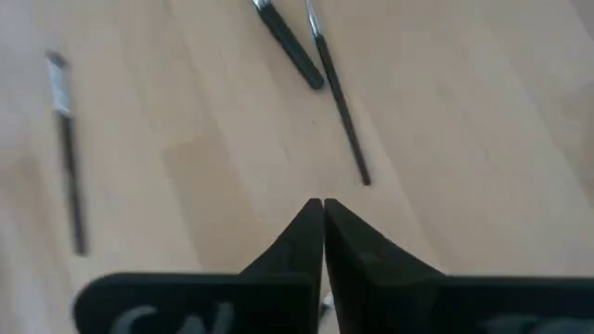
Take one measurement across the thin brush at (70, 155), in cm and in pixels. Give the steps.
True size ≈ 15.6 cm
Endpoints: (55, 52), (85, 254)
Size in the image = √((85 - 55)² + (254 - 52)²) = 204 px
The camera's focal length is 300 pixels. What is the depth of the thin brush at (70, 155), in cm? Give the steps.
Distance = focal length × true size / size in the image = 300 × 15.6 / 204 = 22.9 cm
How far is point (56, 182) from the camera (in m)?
0.223
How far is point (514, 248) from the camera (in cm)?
17.6
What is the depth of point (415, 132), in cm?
18.9
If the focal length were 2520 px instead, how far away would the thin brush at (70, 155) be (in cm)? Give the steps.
Distance = focal length × true size / size in the image = 2520 × 15.6 / 204 = 192.7 cm
